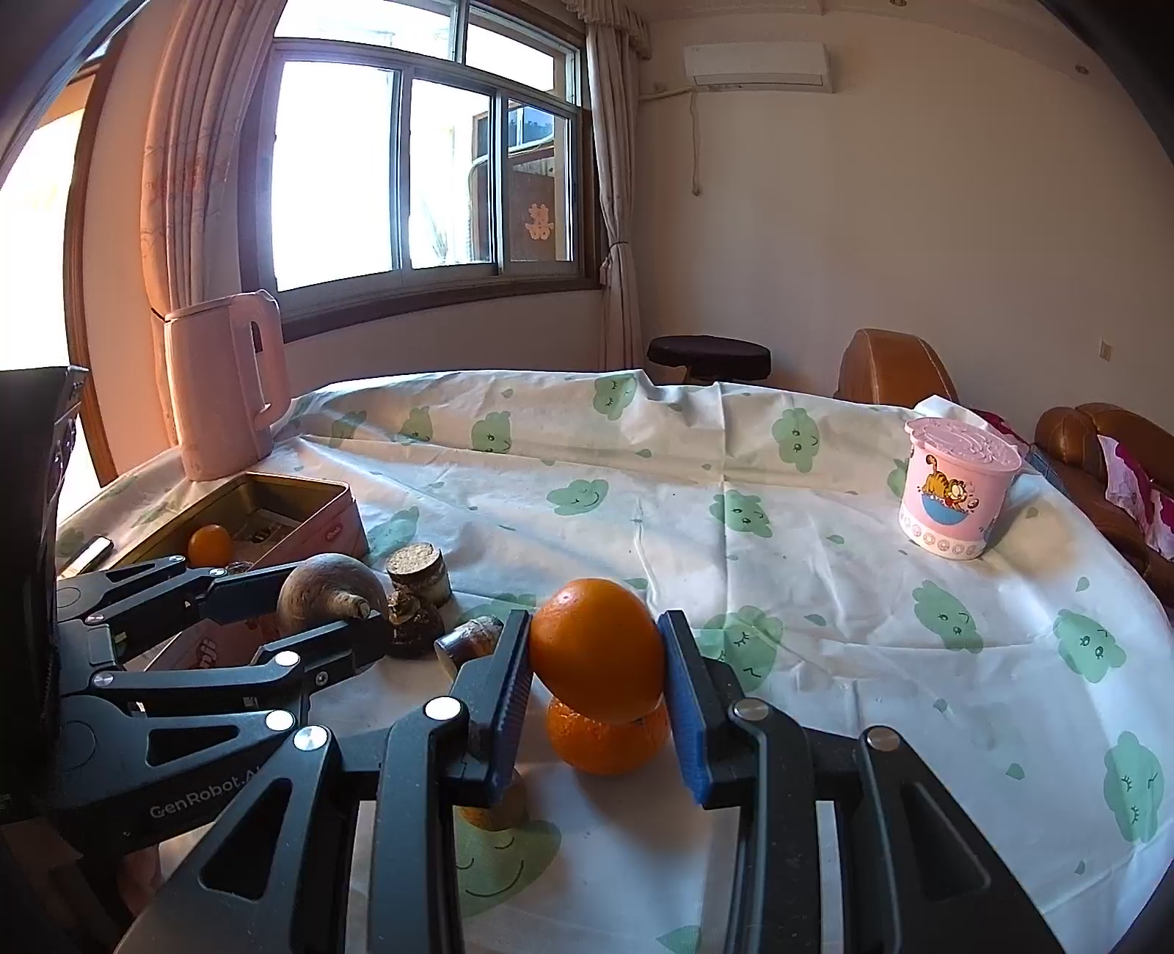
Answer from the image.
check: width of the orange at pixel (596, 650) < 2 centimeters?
No.
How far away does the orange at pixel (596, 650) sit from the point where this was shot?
Around 10.1 centimeters.
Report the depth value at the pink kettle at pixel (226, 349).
Around 36.9 centimeters.
